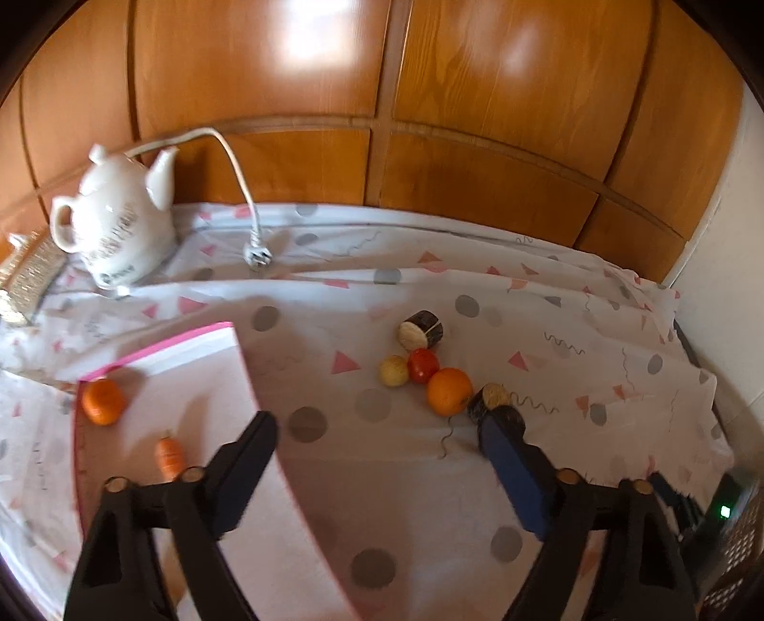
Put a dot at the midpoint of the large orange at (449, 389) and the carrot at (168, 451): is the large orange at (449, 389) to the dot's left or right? right
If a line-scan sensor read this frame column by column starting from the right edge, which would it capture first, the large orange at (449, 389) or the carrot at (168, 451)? the large orange
